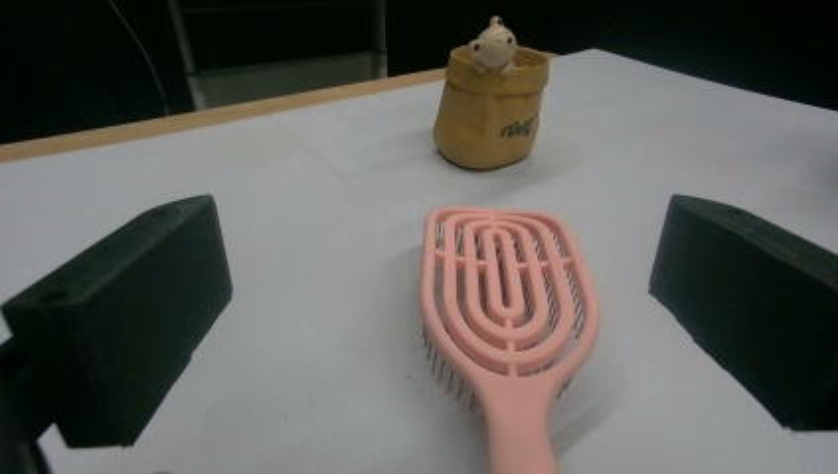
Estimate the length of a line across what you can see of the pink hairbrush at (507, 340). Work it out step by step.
Physical size ≈ 6.1 cm
Endpoints: (431, 340), (593, 340)
Size in pixels = 593 − 431 = 162 px
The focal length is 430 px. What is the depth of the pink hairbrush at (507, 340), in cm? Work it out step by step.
Depth = focal length × physical size / size in pixels = 430 × 6.1 / 162 = 16.2 cm
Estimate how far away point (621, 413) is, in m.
0.173
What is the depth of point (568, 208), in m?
0.298
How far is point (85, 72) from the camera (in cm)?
132.0
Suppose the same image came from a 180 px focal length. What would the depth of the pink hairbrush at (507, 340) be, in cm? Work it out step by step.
Depth = focal length × physical size / size in pixels = 180 × 6.1 / 162 = 6.8 cm
